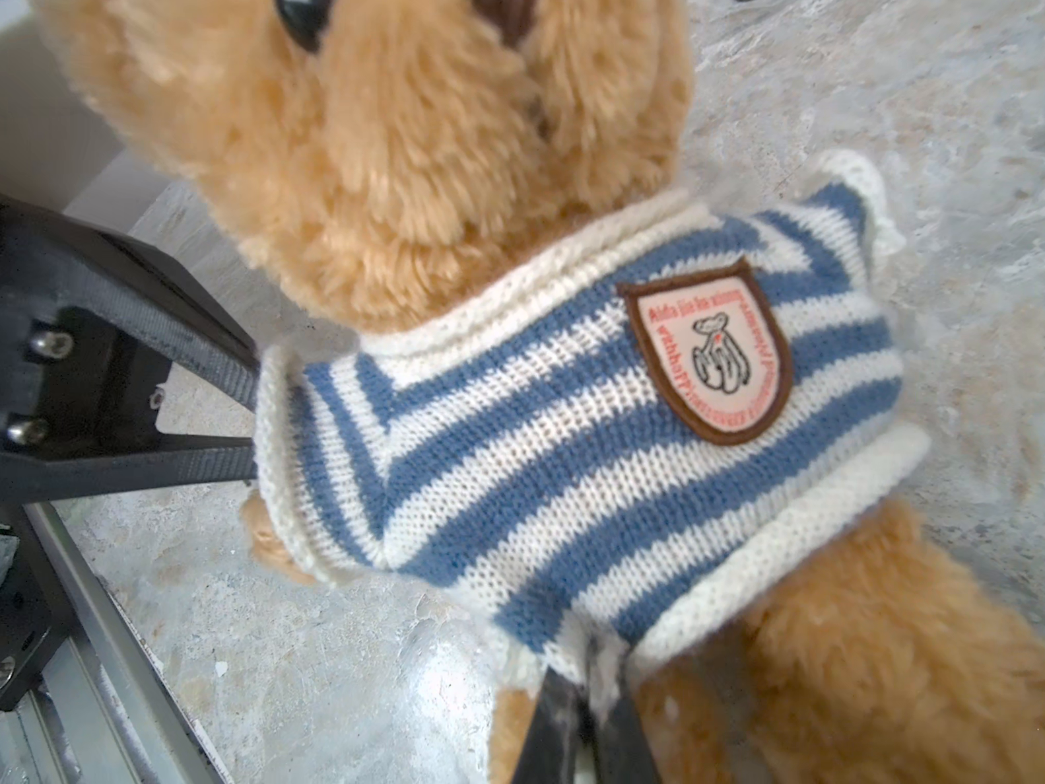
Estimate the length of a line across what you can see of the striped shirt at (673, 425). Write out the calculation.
Physical size ≈ 14.3 cm
Opposite edges: (308, 571), (890, 339)
Size in the image = sqrt((890 - 308)^2 + (571 - 339)^2) = 627 px
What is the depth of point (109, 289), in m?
0.107
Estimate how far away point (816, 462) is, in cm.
8.9
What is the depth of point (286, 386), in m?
0.104
